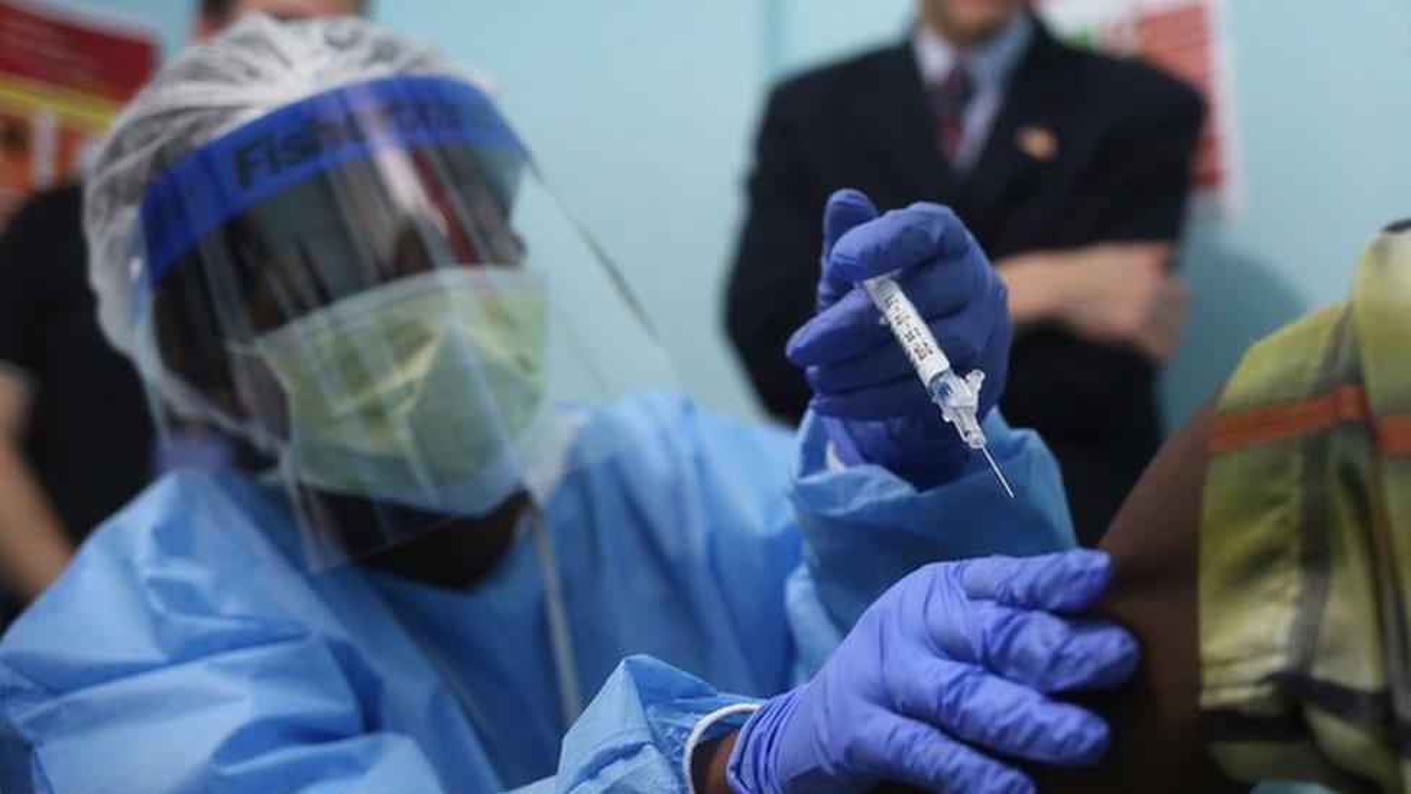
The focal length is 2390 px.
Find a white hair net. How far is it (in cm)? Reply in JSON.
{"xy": [211, 113], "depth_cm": 123.4}
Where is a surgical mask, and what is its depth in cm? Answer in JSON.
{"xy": [415, 389], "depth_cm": 118.2}
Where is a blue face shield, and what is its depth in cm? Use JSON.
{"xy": [383, 307], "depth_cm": 119.1}
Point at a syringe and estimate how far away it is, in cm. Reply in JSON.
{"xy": [934, 366], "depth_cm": 95.9}
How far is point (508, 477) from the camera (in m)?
1.21
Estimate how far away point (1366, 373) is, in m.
0.79
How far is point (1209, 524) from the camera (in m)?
0.82
